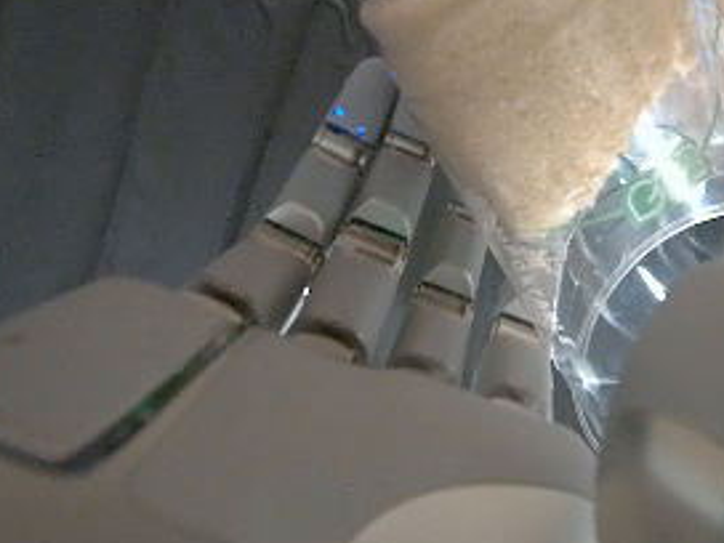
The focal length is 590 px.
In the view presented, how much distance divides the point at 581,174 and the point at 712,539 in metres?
0.073

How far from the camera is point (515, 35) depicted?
9.7 centimetres

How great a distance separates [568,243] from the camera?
11.4 cm

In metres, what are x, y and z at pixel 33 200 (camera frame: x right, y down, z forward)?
(-0.214, -0.047, 0.459)

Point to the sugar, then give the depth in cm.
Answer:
(536, 38), 9.6 cm

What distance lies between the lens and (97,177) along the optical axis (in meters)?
0.471

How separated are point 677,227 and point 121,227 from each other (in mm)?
448

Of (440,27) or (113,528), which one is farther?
(440,27)

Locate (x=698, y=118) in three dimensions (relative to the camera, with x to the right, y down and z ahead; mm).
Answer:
(62, -26, 98)

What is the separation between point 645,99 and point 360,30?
469 millimetres

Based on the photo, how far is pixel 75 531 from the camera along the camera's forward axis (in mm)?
58

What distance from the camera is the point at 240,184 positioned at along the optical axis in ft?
1.698

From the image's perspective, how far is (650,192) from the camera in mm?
104

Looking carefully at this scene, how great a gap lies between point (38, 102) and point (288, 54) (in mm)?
175

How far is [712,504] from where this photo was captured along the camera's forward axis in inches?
1.74

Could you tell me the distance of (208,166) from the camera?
504mm
